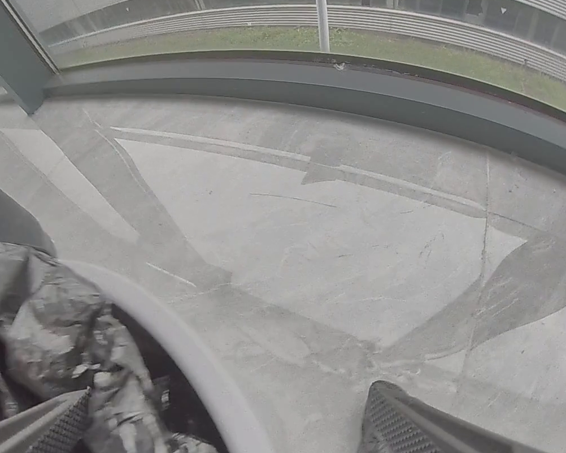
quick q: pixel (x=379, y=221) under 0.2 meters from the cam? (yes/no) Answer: no
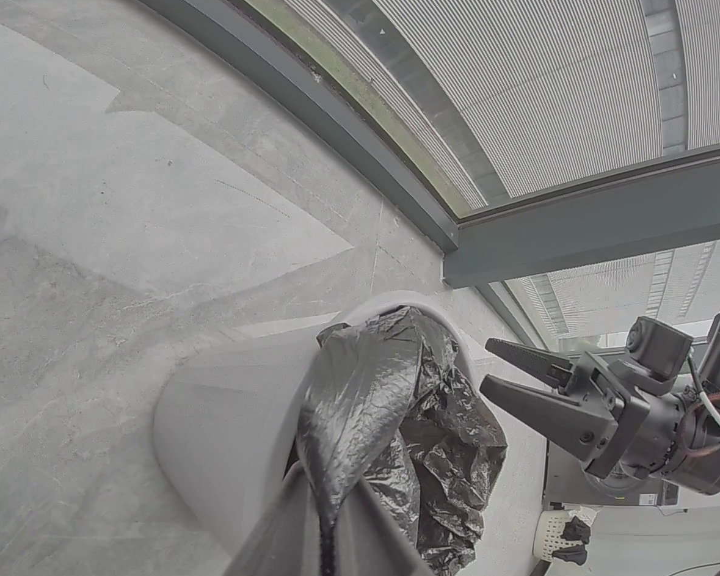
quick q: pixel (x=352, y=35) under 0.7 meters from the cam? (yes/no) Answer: yes
